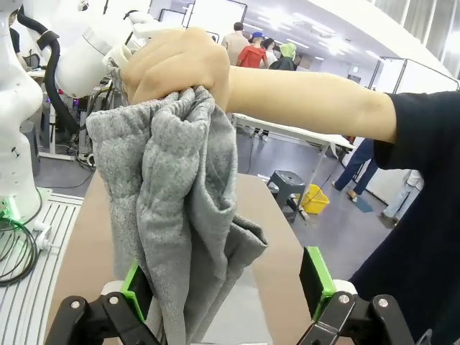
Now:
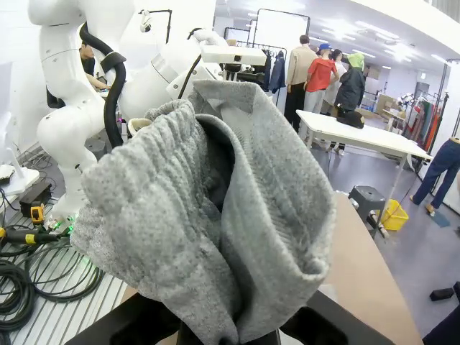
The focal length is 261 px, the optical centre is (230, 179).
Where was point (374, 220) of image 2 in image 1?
[295, 203]
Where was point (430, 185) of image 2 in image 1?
[353, 173]
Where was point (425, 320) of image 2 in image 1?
hidden
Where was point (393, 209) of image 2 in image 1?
[313, 193]
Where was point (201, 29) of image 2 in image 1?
[137, 11]
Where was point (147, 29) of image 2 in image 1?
[84, 8]
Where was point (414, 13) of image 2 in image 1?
[354, 11]
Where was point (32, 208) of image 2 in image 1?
out of view
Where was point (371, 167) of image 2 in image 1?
[293, 154]
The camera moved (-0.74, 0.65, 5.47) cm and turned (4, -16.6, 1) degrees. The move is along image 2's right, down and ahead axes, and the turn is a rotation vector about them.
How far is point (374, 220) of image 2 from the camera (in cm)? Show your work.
In image 1: (295, 203)
Lens distortion: too large to triangulate
Depth by eye: about 201.7 cm
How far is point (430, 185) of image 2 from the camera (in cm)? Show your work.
In image 1: (353, 173)
Lens distortion: too large to triangulate
Depth by eye: about 250.9 cm
